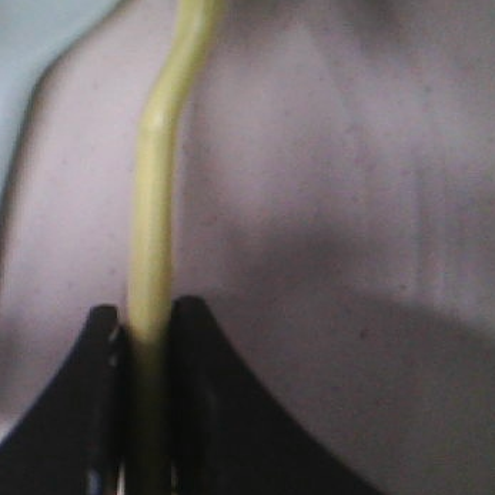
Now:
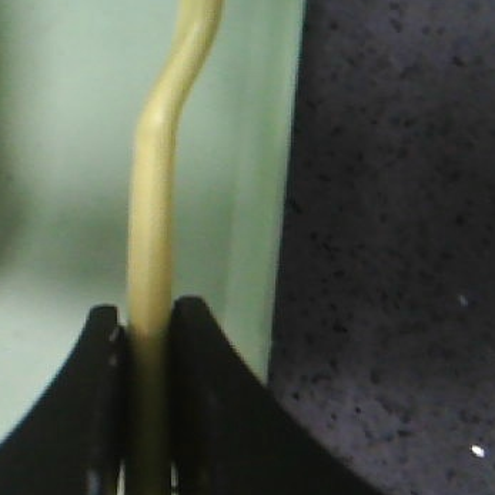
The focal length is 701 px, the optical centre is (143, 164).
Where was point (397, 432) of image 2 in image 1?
out of view
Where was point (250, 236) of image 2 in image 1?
out of view
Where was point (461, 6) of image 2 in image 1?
out of view
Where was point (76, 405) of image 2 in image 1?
on the gripper
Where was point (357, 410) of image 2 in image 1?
out of view
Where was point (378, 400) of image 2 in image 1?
out of view
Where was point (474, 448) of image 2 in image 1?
out of view
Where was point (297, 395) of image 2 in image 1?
out of view
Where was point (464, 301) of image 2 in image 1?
out of view
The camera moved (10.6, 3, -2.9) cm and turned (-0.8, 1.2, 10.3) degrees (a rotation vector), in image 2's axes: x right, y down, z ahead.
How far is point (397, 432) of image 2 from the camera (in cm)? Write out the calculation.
In image 1: out of view, so can't triangulate
Estimated depth ≈ 16.8 cm
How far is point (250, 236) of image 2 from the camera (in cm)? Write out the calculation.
In image 1: out of view, so can't triangulate
Estimated depth ≈ 15.6 cm
